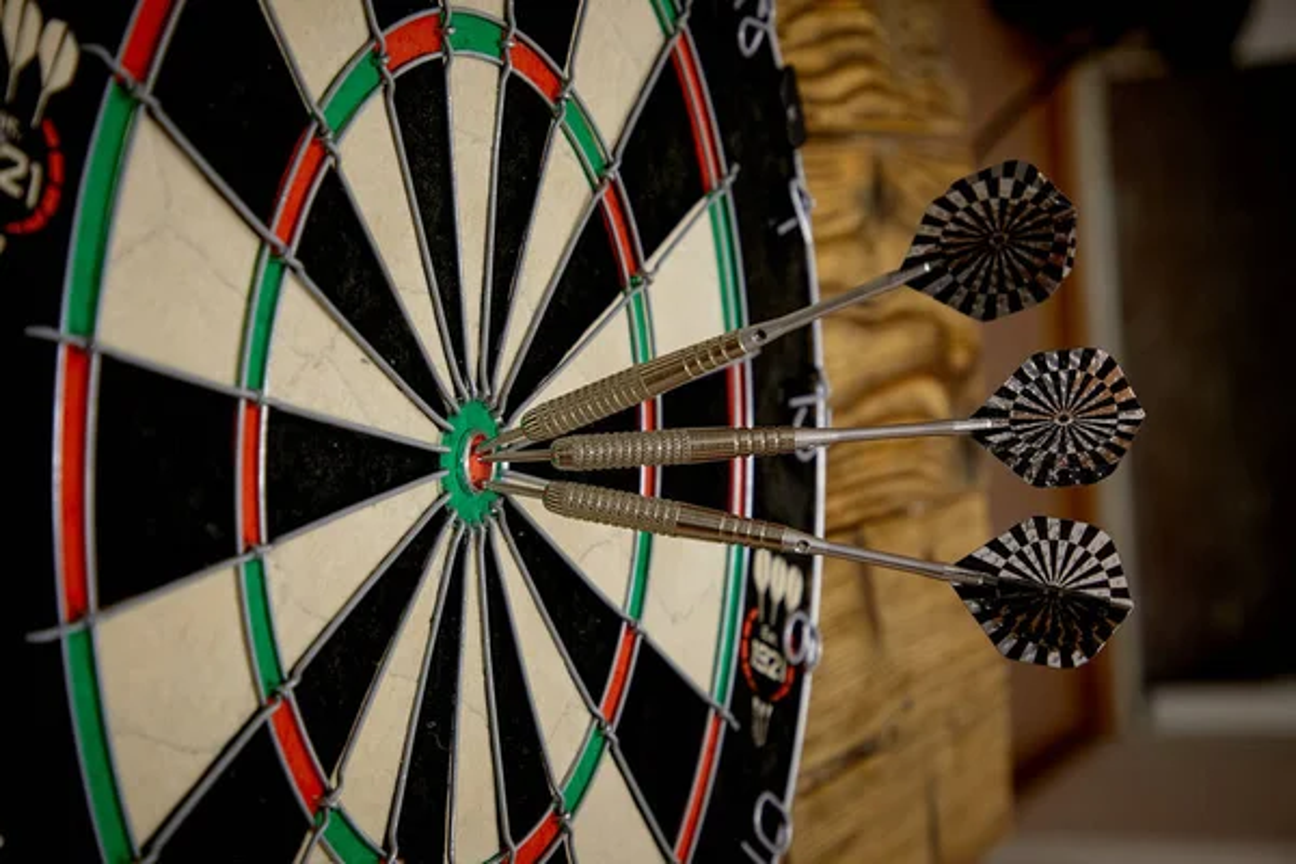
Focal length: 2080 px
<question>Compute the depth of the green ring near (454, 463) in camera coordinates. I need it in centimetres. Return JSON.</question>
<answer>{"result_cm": 50.1}</answer>
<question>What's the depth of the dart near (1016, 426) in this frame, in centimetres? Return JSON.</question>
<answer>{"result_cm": 50.1}</answer>
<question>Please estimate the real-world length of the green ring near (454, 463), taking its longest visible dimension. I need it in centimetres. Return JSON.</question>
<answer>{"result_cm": 2.9}</answer>
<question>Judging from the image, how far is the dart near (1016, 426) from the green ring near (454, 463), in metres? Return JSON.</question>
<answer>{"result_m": 0.135}</answer>
